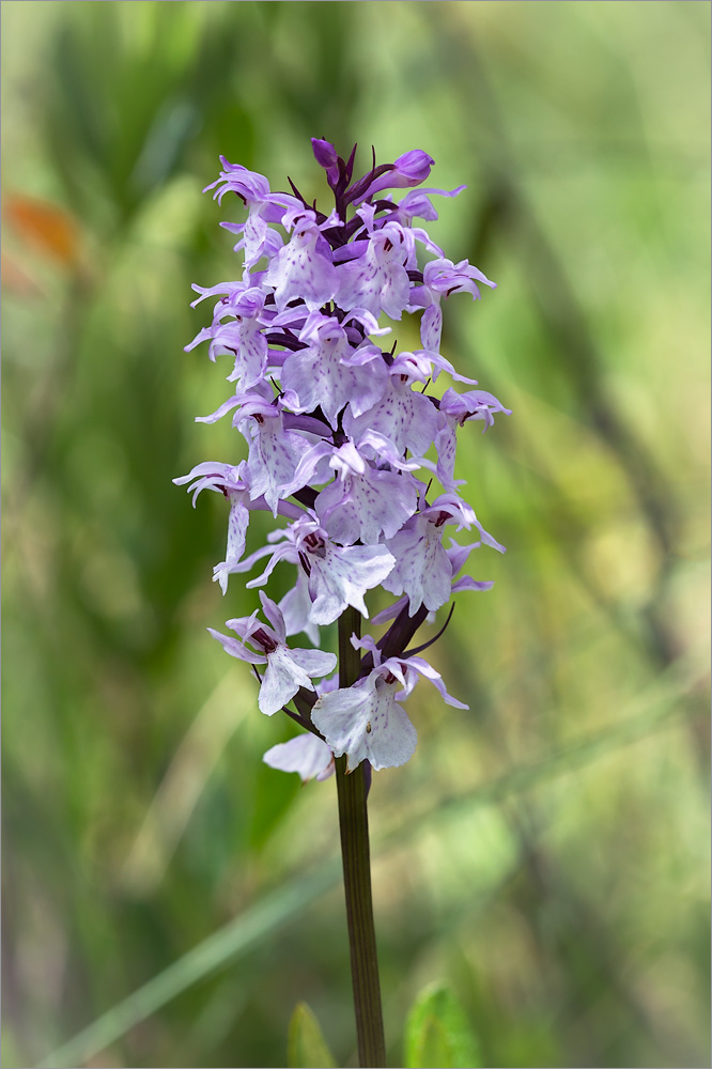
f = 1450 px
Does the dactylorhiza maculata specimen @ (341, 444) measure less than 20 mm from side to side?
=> No
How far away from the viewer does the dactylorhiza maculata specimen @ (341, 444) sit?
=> Depth: 16.3 cm.
